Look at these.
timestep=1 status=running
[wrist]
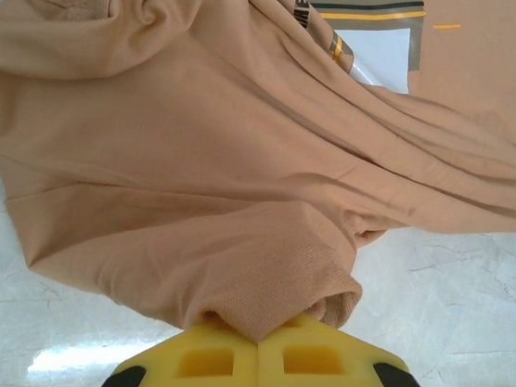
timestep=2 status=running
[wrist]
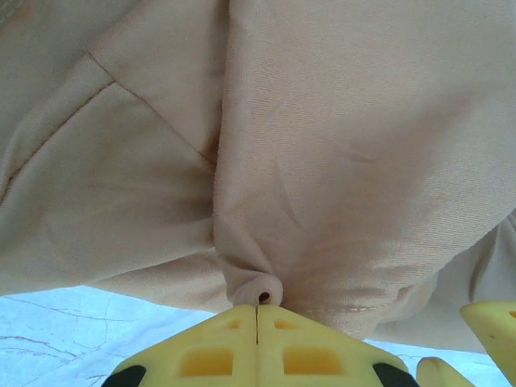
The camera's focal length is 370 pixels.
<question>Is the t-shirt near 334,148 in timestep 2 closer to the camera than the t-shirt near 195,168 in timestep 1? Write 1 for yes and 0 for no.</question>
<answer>1</answer>
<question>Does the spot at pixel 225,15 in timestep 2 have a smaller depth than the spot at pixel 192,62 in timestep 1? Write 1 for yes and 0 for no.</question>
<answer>1</answer>
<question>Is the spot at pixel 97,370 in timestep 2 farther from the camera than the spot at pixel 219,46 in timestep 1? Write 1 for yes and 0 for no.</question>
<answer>0</answer>
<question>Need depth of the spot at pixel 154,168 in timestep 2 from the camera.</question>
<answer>10.9 centimetres</answer>
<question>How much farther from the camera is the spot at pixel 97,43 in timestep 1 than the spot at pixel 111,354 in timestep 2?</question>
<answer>2.3 centimetres</answer>
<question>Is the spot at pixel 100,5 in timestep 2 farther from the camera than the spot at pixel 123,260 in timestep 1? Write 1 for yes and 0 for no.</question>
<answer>0</answer>
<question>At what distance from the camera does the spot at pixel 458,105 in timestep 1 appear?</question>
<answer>25.4 centimetres</answer>
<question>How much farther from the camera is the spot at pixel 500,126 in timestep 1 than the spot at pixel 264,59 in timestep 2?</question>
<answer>16.9 centimetres</answer>
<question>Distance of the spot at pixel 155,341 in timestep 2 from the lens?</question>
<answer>13.6 centimetres</answer>
